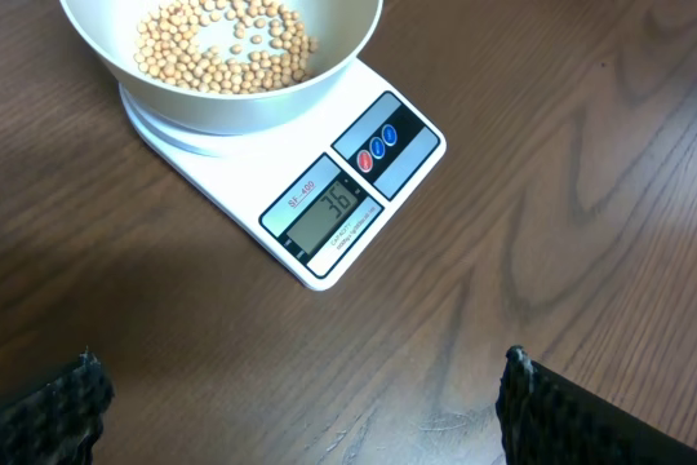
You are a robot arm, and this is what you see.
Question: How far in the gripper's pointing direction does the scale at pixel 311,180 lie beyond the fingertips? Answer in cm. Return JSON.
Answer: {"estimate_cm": 19.0}

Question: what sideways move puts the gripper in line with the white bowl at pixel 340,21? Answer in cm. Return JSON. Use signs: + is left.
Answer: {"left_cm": -2.0}

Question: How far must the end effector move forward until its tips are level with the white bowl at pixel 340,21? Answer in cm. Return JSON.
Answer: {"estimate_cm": 21.7}

